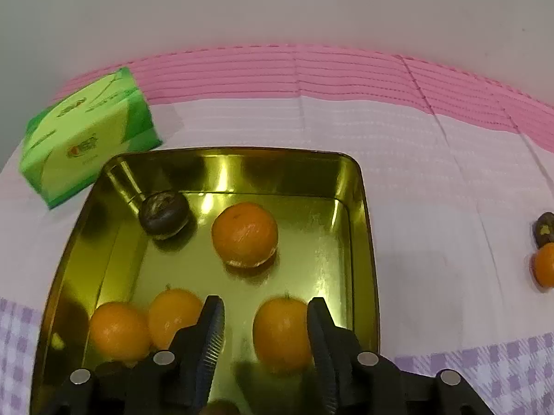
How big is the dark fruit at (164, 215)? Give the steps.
Physical size ≈ 3.2 cm
Edge pixels: (157, 192), (171, 236)
Apparent size = √((171 − 157)² + (236 − 192)²) = 46 px
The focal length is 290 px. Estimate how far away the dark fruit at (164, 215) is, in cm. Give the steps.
Depth = focal length × physical size ÷ apparent size = 290 × 3.2 ÷ 46 = 20.2 cm
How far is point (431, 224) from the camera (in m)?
0.19
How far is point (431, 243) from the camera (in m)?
0.19
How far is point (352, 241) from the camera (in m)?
0.18
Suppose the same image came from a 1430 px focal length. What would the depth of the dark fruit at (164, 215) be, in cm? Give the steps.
Depth = focal length × physical size ÷ apparent size = 1430 × 3.2 ÷ 46 = 99.5 cm
